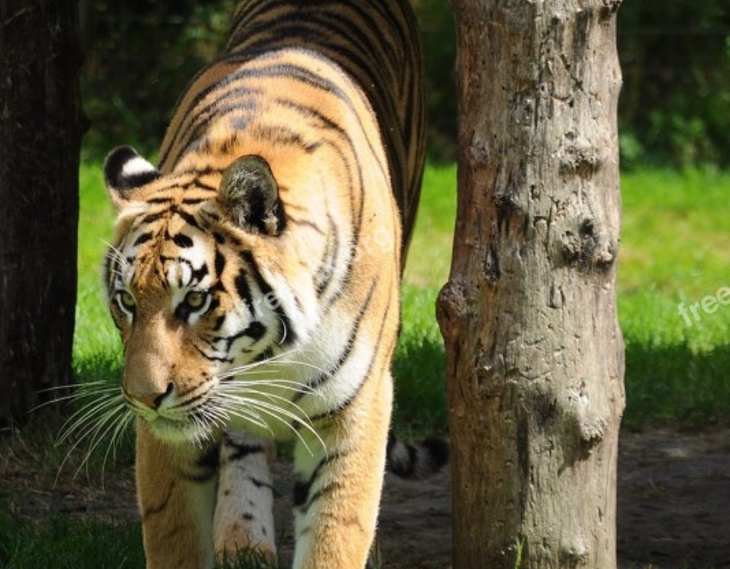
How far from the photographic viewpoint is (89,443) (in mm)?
10348

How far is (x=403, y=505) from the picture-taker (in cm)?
1002

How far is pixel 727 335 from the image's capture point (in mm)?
13946

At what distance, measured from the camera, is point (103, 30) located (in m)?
20.4

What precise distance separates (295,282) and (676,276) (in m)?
9.65

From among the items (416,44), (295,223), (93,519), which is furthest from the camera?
(416,44)

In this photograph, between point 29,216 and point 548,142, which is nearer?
point 548,142

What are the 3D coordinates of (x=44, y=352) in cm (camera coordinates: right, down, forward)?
(-110, 23, 1024)

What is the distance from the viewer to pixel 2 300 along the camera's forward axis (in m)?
10.0

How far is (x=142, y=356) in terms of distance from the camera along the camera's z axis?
6715 mm

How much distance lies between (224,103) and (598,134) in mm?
1068

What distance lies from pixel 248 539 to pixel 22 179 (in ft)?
5.61

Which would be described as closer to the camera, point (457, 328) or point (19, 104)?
point (457, 328)

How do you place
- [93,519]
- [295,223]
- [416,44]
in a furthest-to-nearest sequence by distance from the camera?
[416,44]
[93,519]
[295,223]

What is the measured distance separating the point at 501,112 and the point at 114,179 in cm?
100

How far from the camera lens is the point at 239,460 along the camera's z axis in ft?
30.7

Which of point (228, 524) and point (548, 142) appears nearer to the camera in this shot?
point (548, 142)

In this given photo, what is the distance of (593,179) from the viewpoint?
7566mm

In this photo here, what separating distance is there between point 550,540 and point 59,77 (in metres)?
3.19

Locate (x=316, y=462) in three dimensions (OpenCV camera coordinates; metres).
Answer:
(-0.12, 0.45, 7.53)

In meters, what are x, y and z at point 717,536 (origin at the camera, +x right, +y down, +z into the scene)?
(1.11, 0.79, 9.35)

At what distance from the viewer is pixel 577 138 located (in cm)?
750

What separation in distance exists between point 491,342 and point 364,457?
1.53 ft
